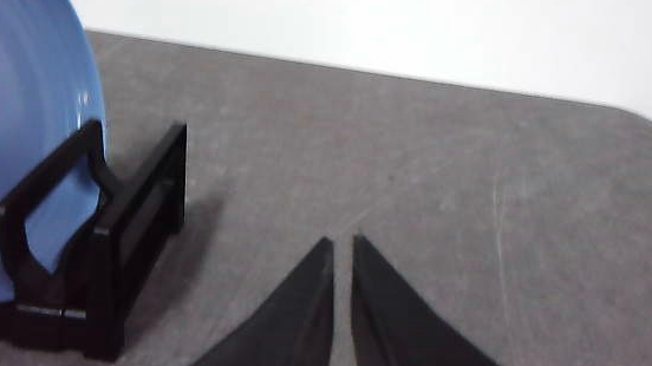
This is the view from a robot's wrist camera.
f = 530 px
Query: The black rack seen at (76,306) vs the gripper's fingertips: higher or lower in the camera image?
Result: The black rack seen at (76,306) is lower in the camera image.
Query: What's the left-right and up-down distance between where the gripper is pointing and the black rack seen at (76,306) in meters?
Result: Move 0.134 m left and 0.110 m down to align with the black rack seen at (76,306).
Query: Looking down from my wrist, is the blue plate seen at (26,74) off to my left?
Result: yes
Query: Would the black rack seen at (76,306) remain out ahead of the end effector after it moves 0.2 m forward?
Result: no
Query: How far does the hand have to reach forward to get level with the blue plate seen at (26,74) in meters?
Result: 0.213 m or so.
